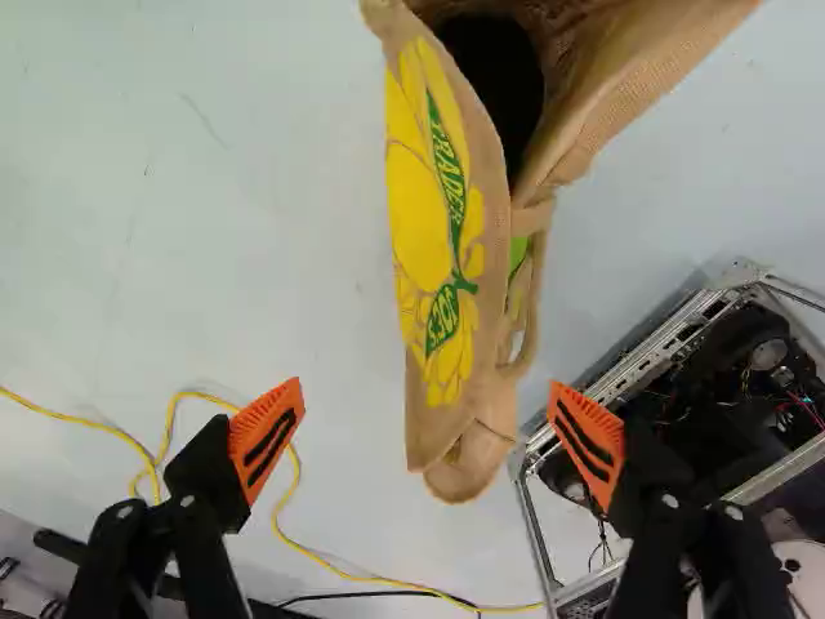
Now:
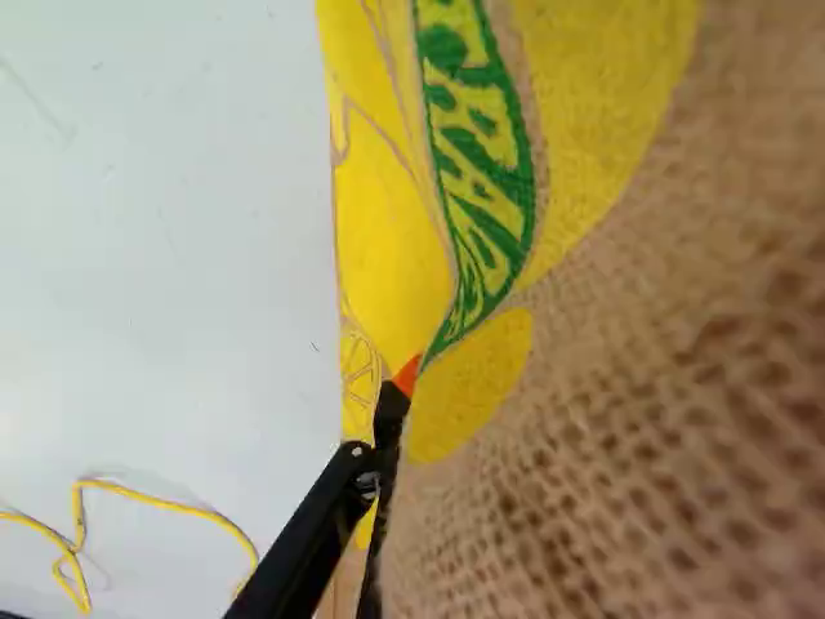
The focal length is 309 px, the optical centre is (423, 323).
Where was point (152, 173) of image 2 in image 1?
[273, 172]
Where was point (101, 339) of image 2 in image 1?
[220, 280]
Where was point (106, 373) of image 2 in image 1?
[218, 305]
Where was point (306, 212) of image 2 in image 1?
[360, 197]
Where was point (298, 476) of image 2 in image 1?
[337, 395]
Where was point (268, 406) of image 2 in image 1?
[323, 334]
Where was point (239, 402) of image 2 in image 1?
[303, 330]
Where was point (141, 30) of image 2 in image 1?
[277, 91]
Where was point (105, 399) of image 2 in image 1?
[212, 325]
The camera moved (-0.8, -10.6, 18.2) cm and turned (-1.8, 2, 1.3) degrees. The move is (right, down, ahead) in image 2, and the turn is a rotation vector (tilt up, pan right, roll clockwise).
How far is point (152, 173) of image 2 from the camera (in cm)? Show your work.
In image 1: (273, 172)
Lens distortion: small
Without the rotation = (273, 172) rotated by (1.8, -2, -1.3) degrees = (253, 161)
Parallax in x = 253 - 152 = 101 px
Pixels from centre = 253 - 423 = -170 px
Depth = (focal length · move right - pixels from centre · move ahead) / parallax = (309 · (-0.8) - (-170) · 18.2) / 101 = (-247.2 - (-3094)) / 101 = 2846.8 / 101 = 28.2 cm
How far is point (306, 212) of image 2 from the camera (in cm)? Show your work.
In image 1: (360, 197)
Lens distortion: small
Without the rotation = (360, 197) rotated by (1.8, -2, -1.3) degrees = (345, 186)
Parallax in x = 345 - 306 = 39 px
Pixels from centre = 345 - 423 = -78 px
Depth = (focal length · move right - pixels from centre · move ahead) / parallax = (309 · (-0.8) - (-78) · 18.2) / 39 = (-247.2 - (-1419.6)) / 39 = 1172.4 / 39 = 30.1 cm
